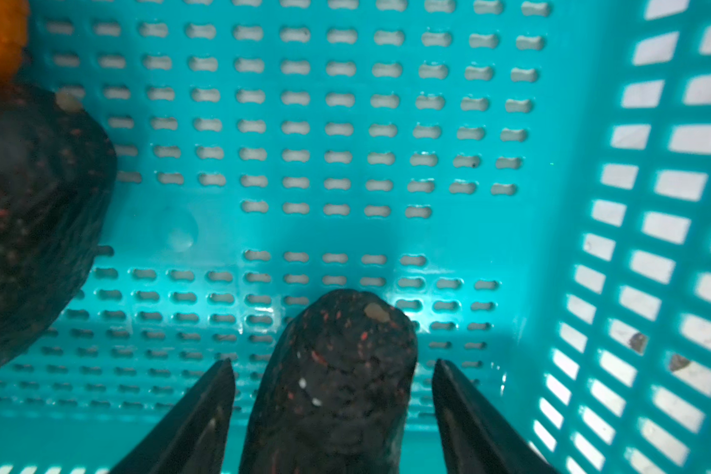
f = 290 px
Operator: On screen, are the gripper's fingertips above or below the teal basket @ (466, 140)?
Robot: below
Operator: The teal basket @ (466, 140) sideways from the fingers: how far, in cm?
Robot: right by 4.7 centimetres
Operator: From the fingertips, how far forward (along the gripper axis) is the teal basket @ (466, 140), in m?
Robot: approx. 0.038 metres
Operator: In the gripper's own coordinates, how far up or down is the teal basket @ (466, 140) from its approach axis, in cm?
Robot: up by 6.5 centimetres
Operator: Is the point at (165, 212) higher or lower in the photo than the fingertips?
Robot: higher
